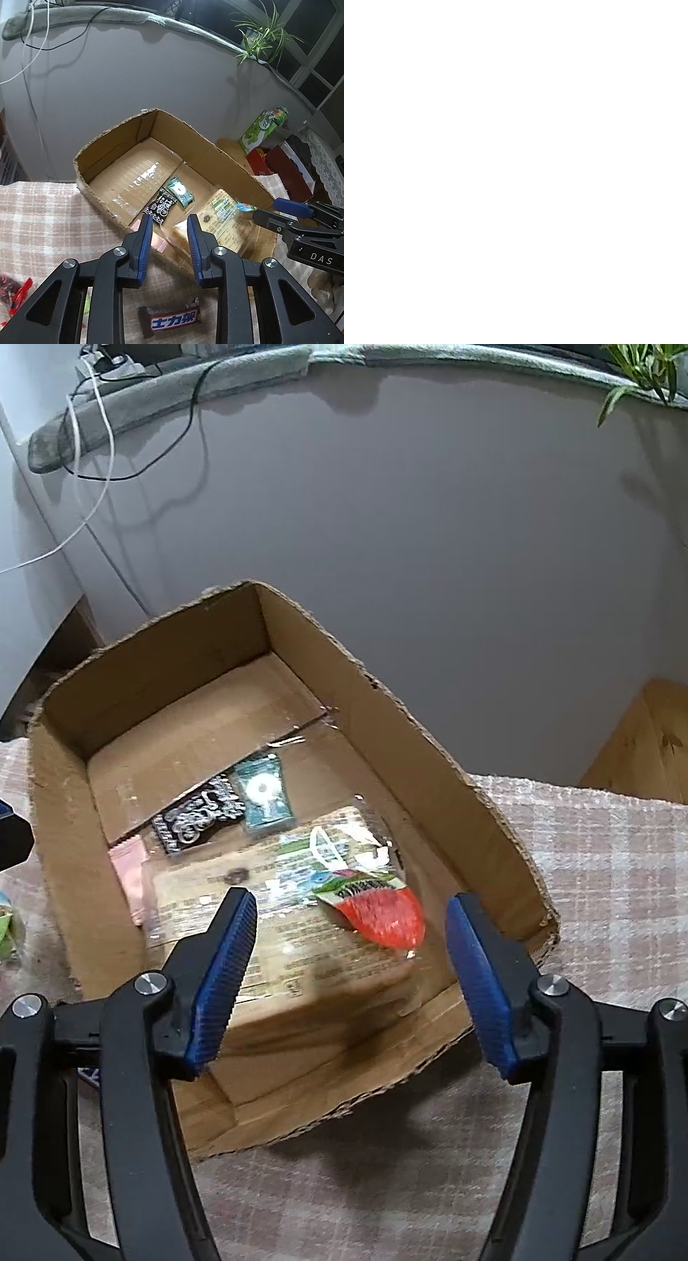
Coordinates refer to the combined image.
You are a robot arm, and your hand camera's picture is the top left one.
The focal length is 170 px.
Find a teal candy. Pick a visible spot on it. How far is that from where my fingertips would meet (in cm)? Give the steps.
Where the fingertips would meet: at (169, 219), depth ~ 13.1 cm
Teal candy: at (180, 191), depth ~ 24.7 cm
Ahead = object depth - fingertip depth = 24.7 - 13.1 = 11.6 cm
Right of the fingertips ~ 1.6 cm
Down from the fingertips ~ -1.1 cm
Straight-line distance = sqrt(ahead**2 + right**2 + down**2) = sqrt(11.6**2 + 1.6**2 + (-1.1)**2) = 11.8 cm
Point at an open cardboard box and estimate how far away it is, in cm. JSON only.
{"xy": [118, 136], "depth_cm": 21.3}
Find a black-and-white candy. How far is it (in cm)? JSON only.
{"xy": [160, 206], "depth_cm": 21.6}
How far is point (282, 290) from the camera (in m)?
0.049
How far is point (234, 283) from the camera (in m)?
0.054
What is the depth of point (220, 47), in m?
0.409
